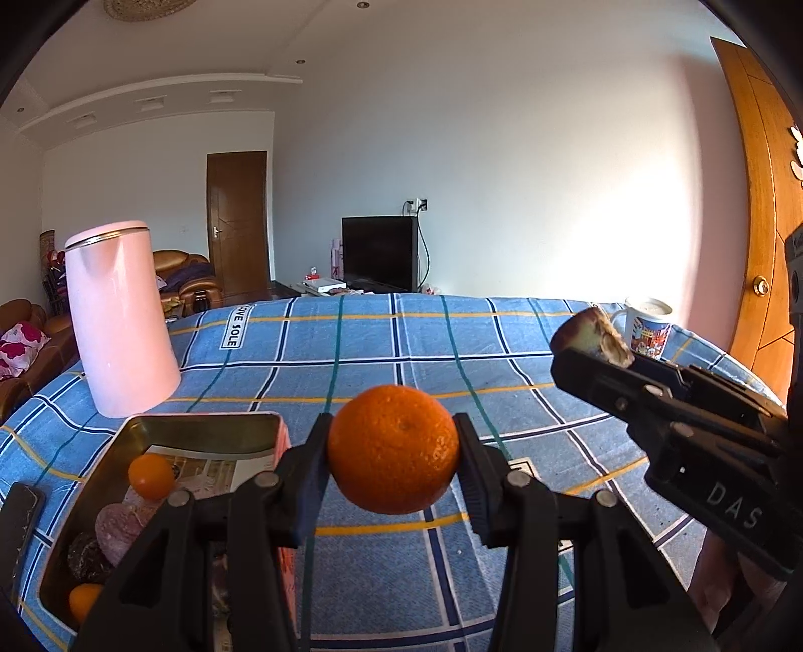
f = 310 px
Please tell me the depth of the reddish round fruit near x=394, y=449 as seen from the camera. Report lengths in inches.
3.5

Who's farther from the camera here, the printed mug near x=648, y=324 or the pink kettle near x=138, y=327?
printed mug

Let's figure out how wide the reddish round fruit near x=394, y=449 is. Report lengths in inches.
1.7

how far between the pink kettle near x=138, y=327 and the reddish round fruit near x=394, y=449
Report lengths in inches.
13.3

